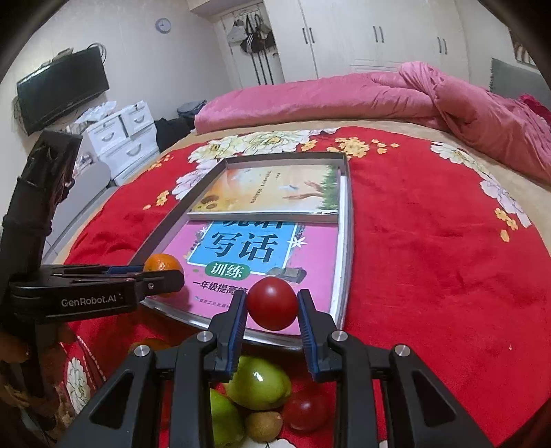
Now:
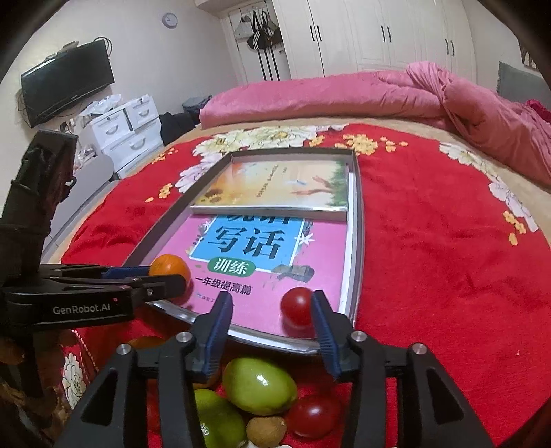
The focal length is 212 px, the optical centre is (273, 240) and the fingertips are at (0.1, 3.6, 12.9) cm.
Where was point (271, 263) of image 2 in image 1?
[265, 266]
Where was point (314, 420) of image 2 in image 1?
[308, 414]
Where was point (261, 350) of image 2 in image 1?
[257, 348]
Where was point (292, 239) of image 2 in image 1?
[285, 243]
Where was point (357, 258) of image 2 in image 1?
[346, 259]
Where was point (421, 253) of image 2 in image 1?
[410, 252]
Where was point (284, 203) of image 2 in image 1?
[277, 208]
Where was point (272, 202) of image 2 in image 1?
[266, 207]
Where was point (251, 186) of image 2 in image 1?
[245, 192]
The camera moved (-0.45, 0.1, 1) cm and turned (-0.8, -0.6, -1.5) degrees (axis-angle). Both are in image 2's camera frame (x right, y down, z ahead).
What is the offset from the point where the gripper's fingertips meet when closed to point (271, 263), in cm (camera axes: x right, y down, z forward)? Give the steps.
Same point in image 1: (265, 266)
Lens distortion: small
Without the rotation = (265, 266) rotated by (0.8, 0.6, 1.5) degrees = (267, 263)
Parallax in x = 267 - 271 = -4 px, too small to triangulate
Depth by eye ≈ 19.6 cm
Right of the camera = (x - centre x) × depth / focal length = (271 - 273) × 19.6 / 212 = -0.2 cm
Down from the camera = (y - centre y) × depth / focal length = (263 - 240) × 19.6 / 212 = 2.1 cm
From the fingertips = (right, down, depth) - fingertips = (-0.2, 2.1, 19.6) - (0.1, 3.6, 12.9) = (-0.3, -1.5, 6.7) cm
Between the fingers? no
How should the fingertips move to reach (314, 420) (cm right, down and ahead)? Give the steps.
Same point in image 1: (308, 414)
Lens distortion: too large to triangulate
Depth by eye ≈ 8.7 cm
Right of the camera ≈ 2.4 cm
Down from the camera ≈ 10.3 cm
From the fingertips = (right, down, depth) - fingertips = (2.4, 10.3, 8.7) - (0.1, 3.6, 12.9) = (2.3, 6.7, -4.2) cm
Between the fingers? no
